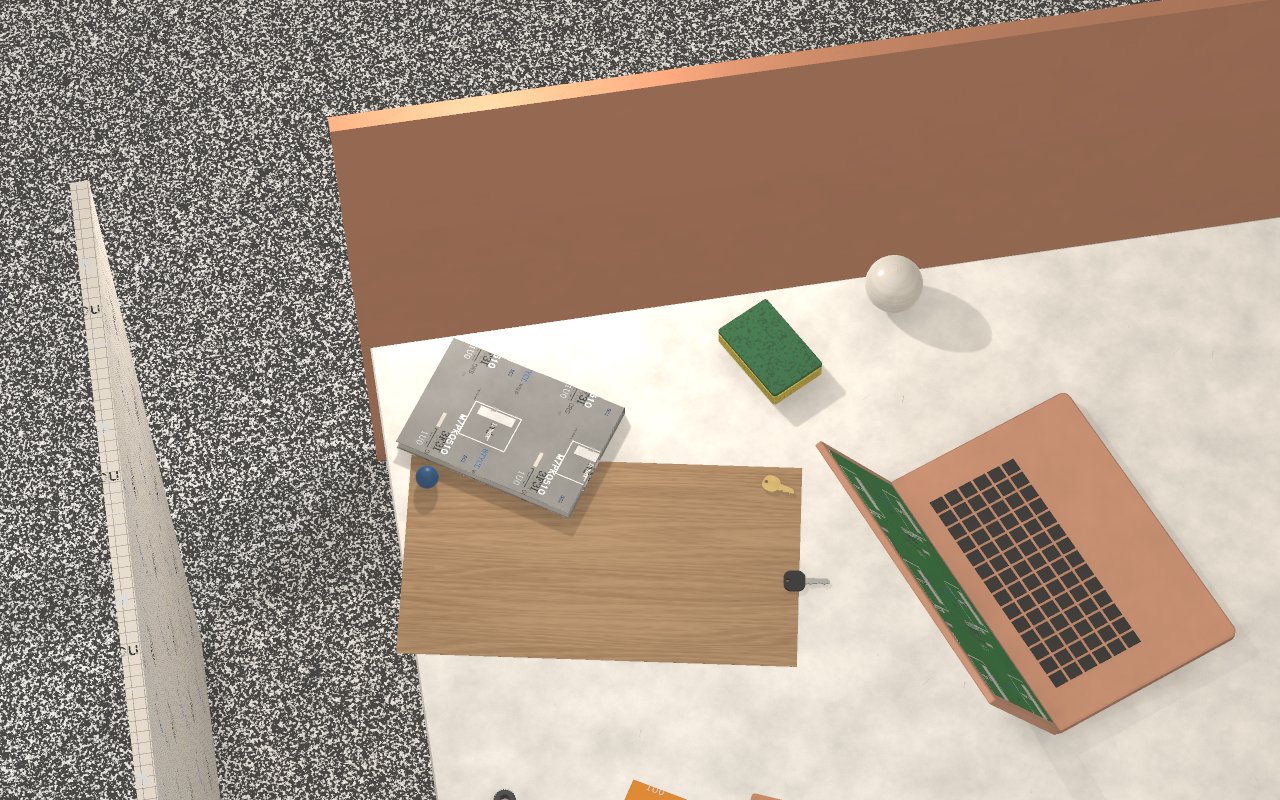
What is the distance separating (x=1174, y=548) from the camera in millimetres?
4643

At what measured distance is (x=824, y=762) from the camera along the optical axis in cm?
453.9

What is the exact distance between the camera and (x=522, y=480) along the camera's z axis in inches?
184.57

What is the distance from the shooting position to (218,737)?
5.345 meters

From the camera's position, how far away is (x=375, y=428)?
5.451m

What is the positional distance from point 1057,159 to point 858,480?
763 mm

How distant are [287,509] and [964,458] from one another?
1156 millimetres

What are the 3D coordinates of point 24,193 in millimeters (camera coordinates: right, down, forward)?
(-848, -284, 5735)

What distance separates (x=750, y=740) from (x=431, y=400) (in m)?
0.549

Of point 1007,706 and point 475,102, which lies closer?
point 1007,706

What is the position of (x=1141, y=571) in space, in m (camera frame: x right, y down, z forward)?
(0.558, 0.191, 4.630)

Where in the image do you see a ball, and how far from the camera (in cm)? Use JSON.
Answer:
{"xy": [894, 284], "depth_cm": 475.0}

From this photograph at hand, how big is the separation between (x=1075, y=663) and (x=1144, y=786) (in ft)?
0.517

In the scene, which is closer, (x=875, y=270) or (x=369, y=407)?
(x=875, y=270)

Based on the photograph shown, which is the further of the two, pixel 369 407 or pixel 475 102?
pixel 369 407

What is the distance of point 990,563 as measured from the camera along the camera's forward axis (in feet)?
15.213

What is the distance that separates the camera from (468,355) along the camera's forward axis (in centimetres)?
476.5

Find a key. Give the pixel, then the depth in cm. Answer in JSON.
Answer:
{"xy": [800, 581], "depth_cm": 463.9}

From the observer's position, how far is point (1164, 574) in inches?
182.21
